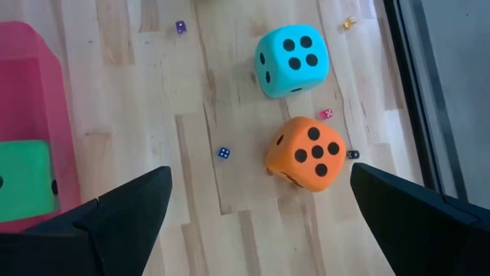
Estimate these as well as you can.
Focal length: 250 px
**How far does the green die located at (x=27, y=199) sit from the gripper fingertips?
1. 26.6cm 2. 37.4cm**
1. 26.6cm

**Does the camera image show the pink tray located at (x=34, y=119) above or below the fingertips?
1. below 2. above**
2. above

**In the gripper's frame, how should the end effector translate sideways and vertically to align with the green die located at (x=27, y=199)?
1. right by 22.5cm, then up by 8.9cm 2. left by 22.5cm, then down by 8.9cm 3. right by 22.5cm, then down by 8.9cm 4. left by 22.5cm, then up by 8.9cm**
2. left by 22.5cm, then down by 8.9cm

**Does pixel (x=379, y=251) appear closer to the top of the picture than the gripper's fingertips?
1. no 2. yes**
1. no

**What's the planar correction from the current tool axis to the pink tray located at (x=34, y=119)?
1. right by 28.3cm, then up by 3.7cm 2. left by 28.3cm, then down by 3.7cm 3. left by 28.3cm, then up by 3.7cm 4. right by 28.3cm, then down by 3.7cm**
2. left by 28.3cm, then down by 3.7cm

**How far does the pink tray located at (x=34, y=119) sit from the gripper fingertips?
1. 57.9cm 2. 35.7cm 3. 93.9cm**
2. 35.7cm

